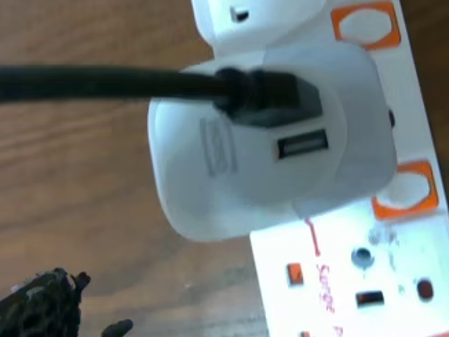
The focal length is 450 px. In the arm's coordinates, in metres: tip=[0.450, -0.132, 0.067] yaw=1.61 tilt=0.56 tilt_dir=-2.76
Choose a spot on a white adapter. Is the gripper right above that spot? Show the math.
White adapter: pixel (247, 178)
Where the gripper would land: (317, 256)
Error right in the image ~ -0.014 m
Error up in the image ~ 0.026 m
Image right, in the arm's axes = (cos(yaw), sin(yaw)) = (cos(1.61), sin(1.61)) = (-0.039, 0.999)
Image up, in the arm's axes = (-sin(yaw), cos(yaw)) = (-0.999, -0.039)
Move = error right * image right + error up * image up = -0.014 * (-0.039, 0.999) + 0.026 * (-0.999, -0.039) = (-0.025, -0.015) m
Goal = tip + move = (0.450, -0.132) + (-0.025, -0.015) = (0.425, -0.147) m
Length of the move = sqrt((-0.025)**2 + (-0.015)**2) = 0.029 m
Lined up (within 0.02 m)? 0.029 >= 0.02, so no
